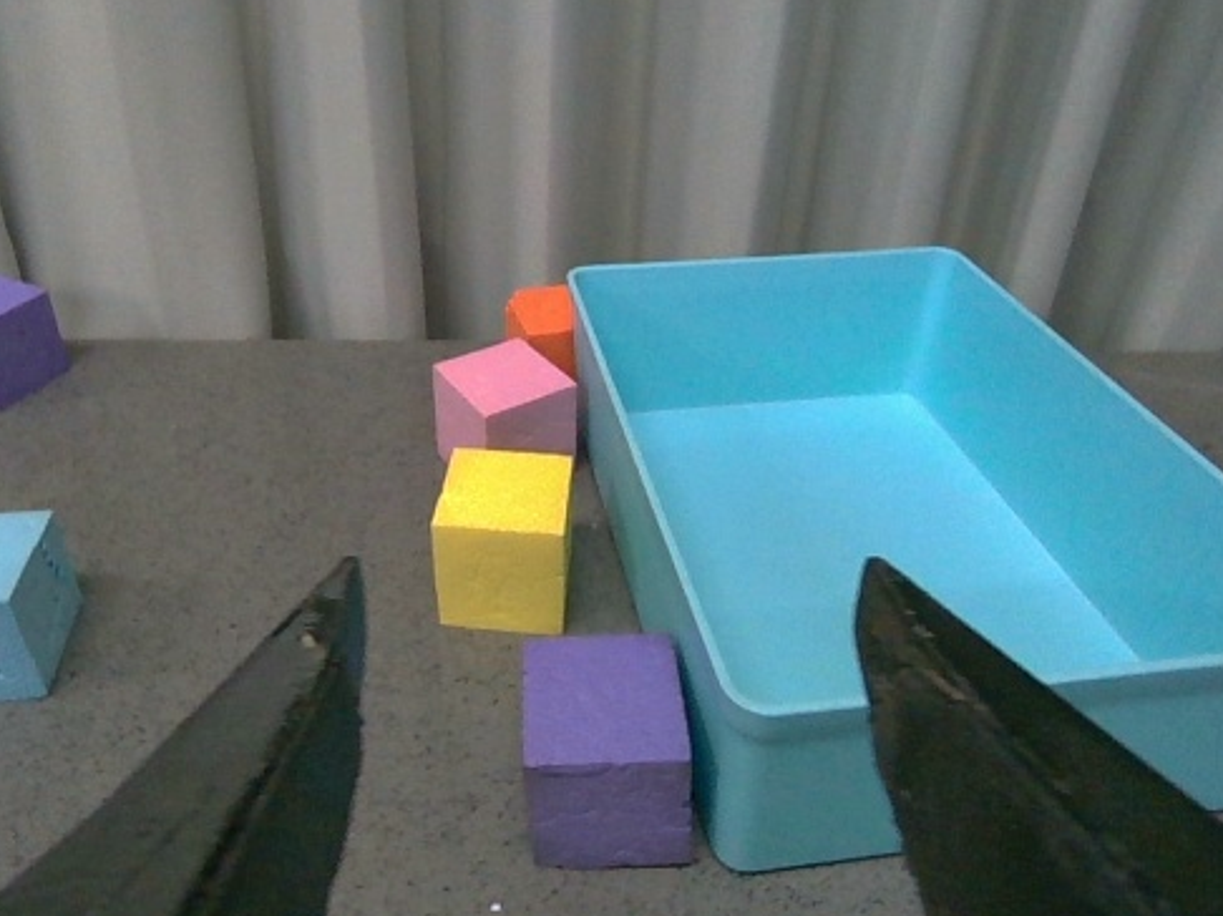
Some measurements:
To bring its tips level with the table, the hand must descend 11.1 inches.
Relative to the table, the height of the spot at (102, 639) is 0.0 inches.
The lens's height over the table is 13.8 inches.
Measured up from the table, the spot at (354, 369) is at 0.0 inches.
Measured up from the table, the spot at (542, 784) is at 1.9 inches.
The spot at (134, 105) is 6.8 inches above the table.
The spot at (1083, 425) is 2.9 inches above the table.
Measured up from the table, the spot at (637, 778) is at 2.0 inches.
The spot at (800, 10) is 8.7 inches above the table.
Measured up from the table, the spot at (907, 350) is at 1.2 inches.
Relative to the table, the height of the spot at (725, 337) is 1.9 inches.
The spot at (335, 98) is 6.6 inches above the table.
